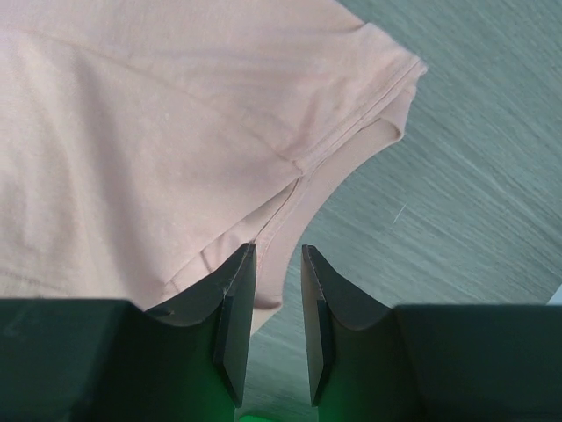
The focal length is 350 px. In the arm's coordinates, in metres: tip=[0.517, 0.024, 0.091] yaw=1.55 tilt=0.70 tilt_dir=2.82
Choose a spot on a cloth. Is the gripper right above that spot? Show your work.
Cloth: at (176, 132)
Spot straight below the gripper: (250, 217)
Offset right in the image ≈ -0.041 m
Offset up in the image ≈ 0.051 m
Image right, in the arm's axes = (cos(yaw), sin(yaw)) = (cos(1.55), sin(1.55)) = (0.021, 1.000)
Image up, in the arm's axes = (-sin(yaw), cos(yaw)) = (-1.000, 0.021)
Move = offset right * image right + offset up * image up = -0.041 * (0.021, 1.000) + 0.051 * (-1.000, 0.021) = (-0.052, -0.040) m
Goal = tip + move = (0.517, 0.024) + (-0.052, -0.040) = (0.465, -0.016) m
Distance to move = sqrt((-0.052)^2 + (-0.040)^2) = 0.066 m
Lined up (within 0.02 m)? 0.066 >= 0.02, so no
